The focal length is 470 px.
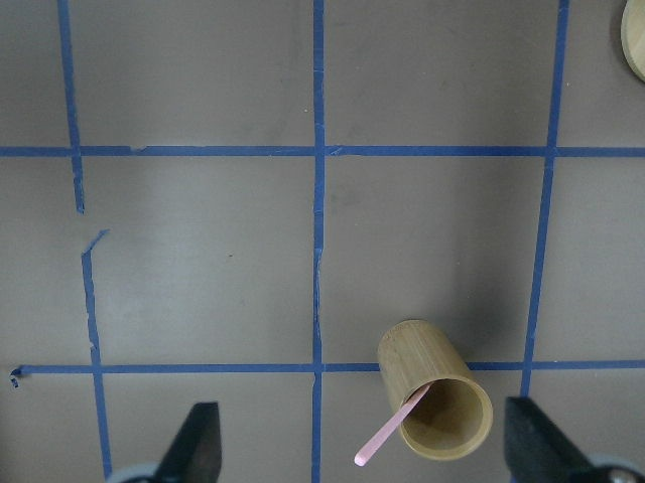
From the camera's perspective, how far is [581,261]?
1.669ft

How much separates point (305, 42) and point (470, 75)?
0.545ft

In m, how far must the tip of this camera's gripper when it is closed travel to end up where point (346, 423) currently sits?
0.412

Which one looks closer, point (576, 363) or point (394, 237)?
point (394, 237)

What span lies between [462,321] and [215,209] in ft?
0.971

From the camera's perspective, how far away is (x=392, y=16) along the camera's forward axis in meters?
0.451

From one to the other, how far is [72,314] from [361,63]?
40.5cm

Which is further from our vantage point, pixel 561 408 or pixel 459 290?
pixel 561 408

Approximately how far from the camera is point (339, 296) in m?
0.510

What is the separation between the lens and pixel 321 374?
0.528m

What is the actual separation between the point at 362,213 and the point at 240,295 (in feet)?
0.521

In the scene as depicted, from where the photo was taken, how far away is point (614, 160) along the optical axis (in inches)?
19.15

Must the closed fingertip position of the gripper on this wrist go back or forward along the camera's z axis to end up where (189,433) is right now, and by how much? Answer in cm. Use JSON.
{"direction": "back", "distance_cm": 3.5}

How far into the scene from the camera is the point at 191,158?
474mm

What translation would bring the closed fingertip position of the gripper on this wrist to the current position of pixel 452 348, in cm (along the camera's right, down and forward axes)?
(11.4, 5.1, 30.9)

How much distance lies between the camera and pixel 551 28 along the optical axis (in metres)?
0.457

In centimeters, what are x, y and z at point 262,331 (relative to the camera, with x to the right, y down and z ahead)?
(-7.3, 10.3, 51.5)

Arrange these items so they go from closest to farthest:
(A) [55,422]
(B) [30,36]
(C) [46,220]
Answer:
(B) [30,36], (C) [46,220], (A) [55,422]

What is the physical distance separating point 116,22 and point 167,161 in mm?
138

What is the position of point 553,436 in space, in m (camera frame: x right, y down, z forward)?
(0.058, 0.051, 0.120)

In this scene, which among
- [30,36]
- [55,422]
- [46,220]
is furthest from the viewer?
[55,422]

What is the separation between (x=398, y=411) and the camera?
1.278 feet

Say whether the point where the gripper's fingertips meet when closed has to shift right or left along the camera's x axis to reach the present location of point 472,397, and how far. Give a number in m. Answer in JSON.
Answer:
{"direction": "right", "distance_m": 0.120}

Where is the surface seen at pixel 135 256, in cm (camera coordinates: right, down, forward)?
(-20.4, 1.9, 49.4)

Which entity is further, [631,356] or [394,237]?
[631,356]

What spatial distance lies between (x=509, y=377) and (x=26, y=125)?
0.583 meters

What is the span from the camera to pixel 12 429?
0.532m
